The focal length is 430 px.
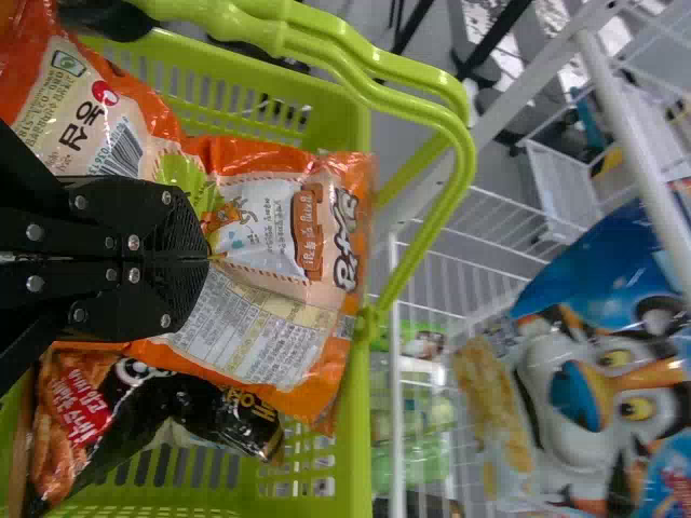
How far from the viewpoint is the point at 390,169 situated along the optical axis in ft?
5.47

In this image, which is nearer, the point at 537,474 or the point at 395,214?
the point at 537,474

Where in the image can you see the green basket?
[347,134]

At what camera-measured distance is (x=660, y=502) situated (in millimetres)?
289

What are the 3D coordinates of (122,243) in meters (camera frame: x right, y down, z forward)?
(-0.069, -0.004, 0.128)

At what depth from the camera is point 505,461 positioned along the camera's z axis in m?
0.37

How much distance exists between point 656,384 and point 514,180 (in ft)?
5.83

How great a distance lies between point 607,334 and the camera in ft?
1.12

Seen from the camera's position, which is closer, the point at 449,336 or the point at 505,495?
the point at 505,495

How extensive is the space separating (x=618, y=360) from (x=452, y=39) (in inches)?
95.85

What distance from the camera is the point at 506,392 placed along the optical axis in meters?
0.38

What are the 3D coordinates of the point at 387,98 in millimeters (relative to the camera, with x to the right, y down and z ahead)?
(14, -59, 158)

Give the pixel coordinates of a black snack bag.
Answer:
(81,431)

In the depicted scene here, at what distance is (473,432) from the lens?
1.374 feet

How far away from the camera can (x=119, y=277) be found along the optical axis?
127 millimetres

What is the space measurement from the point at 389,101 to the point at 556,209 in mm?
1852

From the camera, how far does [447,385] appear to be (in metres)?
0.70

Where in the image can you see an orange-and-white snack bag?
(261,221)

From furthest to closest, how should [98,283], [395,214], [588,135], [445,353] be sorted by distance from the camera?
[588,135] > [445,353] > [395,214] > [98,283]

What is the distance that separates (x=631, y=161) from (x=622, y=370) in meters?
0.18
